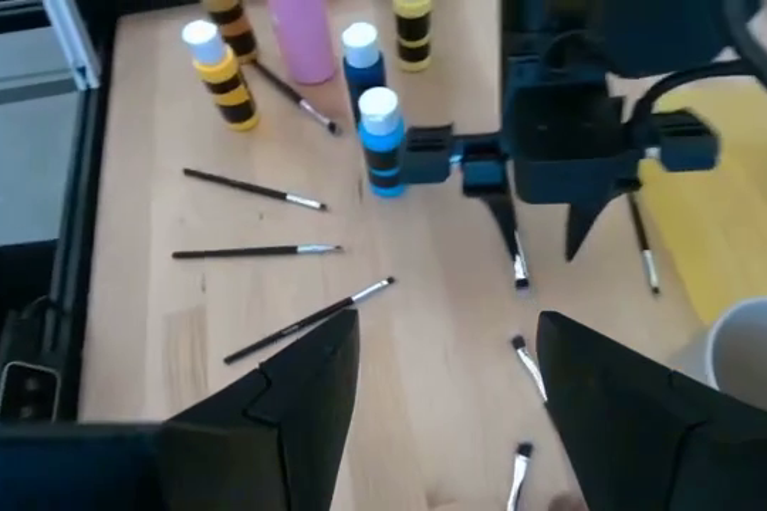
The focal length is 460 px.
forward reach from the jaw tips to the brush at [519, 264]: 23.1 cm
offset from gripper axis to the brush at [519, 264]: 7.2 cm right, 7.7 cm down
